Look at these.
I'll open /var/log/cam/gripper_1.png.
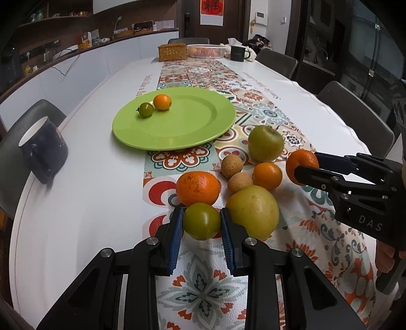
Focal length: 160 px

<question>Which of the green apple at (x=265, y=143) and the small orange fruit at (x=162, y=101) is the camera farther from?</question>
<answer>small orange fruit</answer>
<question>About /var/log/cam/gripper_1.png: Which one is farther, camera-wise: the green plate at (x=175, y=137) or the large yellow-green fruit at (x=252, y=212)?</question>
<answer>green plate</answer>
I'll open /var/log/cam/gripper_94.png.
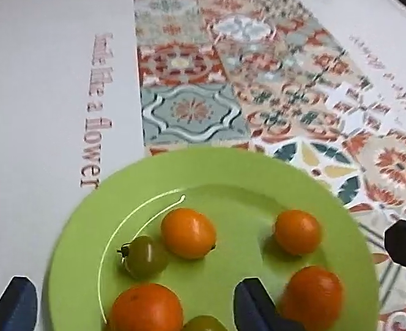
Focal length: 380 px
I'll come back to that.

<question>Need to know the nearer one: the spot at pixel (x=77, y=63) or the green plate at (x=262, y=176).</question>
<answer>green plate at (x=262, y=176)</answer>
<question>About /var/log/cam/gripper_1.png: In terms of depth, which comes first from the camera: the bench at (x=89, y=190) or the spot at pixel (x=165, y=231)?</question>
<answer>spot at pixel (x=165, y=231)</answer>
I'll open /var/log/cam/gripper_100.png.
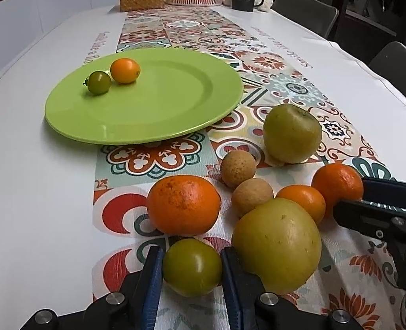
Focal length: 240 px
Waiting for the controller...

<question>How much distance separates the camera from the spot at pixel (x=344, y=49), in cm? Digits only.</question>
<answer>173.1</answer>
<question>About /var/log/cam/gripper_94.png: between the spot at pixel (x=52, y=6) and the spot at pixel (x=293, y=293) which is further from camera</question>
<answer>spot at pixel (x=52, y=6)</answer>
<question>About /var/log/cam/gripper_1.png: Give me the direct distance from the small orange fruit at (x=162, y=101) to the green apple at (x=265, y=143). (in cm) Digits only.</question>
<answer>19.7</answer>
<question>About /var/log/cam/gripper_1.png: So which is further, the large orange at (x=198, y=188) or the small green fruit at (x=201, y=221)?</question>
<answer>large orange</answer>
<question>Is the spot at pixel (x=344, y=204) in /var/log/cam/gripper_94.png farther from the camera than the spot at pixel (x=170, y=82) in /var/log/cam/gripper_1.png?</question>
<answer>no</answer>
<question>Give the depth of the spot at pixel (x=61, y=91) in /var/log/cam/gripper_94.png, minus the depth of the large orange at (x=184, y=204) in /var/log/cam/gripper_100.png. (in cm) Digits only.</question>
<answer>26.4</answer>
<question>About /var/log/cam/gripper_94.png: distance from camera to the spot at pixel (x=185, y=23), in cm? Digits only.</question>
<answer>51.3</answer>
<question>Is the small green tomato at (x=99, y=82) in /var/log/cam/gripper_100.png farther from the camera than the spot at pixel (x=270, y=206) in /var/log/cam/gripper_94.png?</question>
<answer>no</answer>
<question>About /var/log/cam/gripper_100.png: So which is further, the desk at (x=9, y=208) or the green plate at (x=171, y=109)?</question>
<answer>green plate</answer>
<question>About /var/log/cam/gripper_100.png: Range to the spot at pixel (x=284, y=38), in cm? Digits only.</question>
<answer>52.2</answer>
